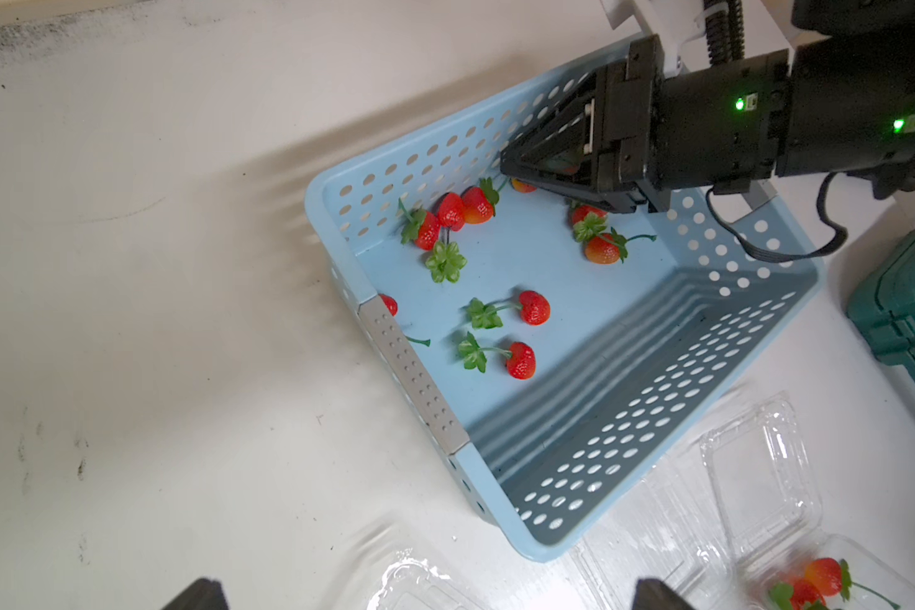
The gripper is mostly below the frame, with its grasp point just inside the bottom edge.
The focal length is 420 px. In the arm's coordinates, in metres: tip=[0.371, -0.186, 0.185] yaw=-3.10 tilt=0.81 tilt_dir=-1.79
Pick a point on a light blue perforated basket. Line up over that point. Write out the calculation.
Light blue perforated basket: pixel (634, 446)
Where the gripper would land: (357, 541)
Gap right in the image ≈ 0.147 m
Gap up in the image ≈ 0.048 m
Image right, in the arm's axes = (cos(yaw), sin(yaw)) = (cos(-3.10), sin(-3.10)) = (-0.999, -0.042)
Image up, in the arm's axes = (-sin(yaw), cos(yaw)) = (0.042, -0.999)
Move = gap right · image right + gap up · image up = 0.147 · (-0.999, -0.042) + 0.048 · (0.042, -0.999) = (-0.145, -0.054) m
Target = tip + move = (0.371, -0.186) + (-0.145, -0.054) = (0.226, -0.240) m
Distance to move = √((-0.145)² + (-0.054)²) = 0.155 m
Lined up to begin with (within 0.02 m)? 0.155 ≥ 0.02, so no
